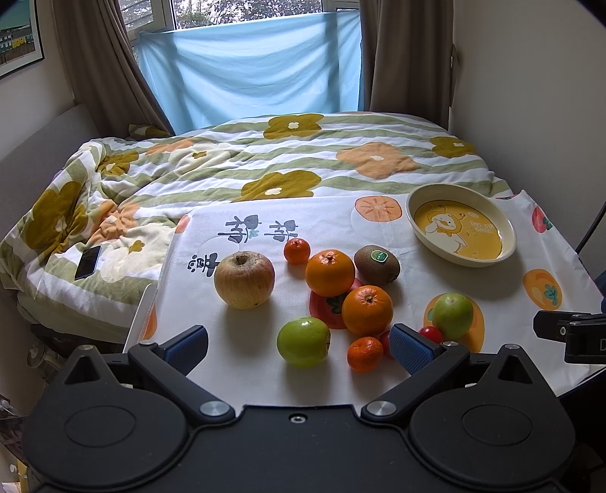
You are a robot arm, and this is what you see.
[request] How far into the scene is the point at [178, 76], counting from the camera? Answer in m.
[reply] 1.311 m
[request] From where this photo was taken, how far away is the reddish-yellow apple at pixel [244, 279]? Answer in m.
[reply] 0.310 m
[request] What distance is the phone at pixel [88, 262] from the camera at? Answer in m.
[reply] 0.711 m
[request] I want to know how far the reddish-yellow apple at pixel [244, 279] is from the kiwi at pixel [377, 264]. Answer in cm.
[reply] 16.3 cm
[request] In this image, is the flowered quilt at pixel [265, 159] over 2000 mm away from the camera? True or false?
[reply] False
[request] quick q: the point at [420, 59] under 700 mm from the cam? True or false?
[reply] False
